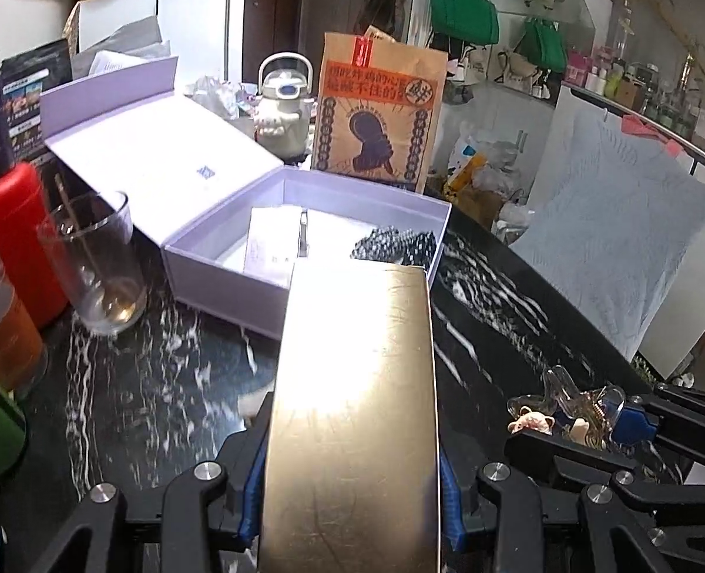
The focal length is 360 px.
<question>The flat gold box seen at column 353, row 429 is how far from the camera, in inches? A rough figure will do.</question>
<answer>Roughly 3 inches.</answer>
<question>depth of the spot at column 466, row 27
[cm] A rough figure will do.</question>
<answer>Looks like 153 centimeters.</answer>
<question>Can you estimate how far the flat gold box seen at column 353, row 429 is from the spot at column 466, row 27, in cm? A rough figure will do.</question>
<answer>Approximately 215 centimeters.</answer>
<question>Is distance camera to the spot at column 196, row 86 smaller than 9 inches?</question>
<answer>nope</answer>
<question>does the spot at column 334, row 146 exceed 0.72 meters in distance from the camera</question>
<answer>nope</answer>
